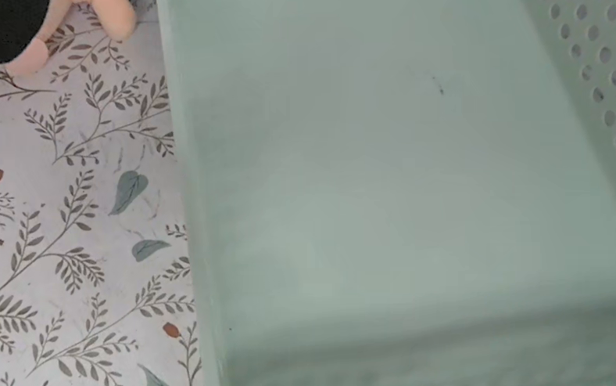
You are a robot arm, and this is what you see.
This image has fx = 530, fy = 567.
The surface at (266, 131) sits 344 mm from the camera.
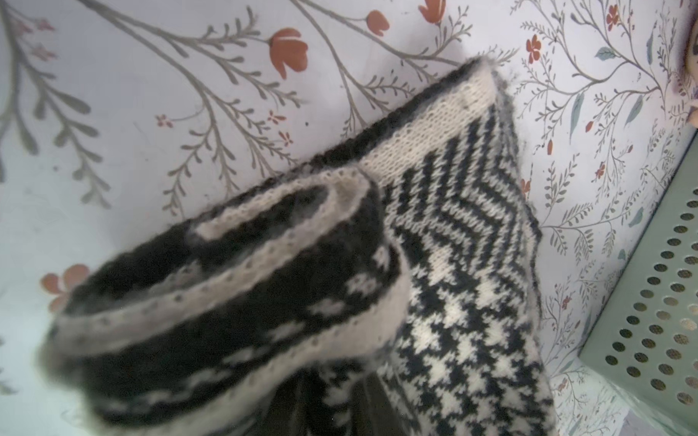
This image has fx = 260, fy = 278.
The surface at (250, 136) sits 91 mm from the camera.
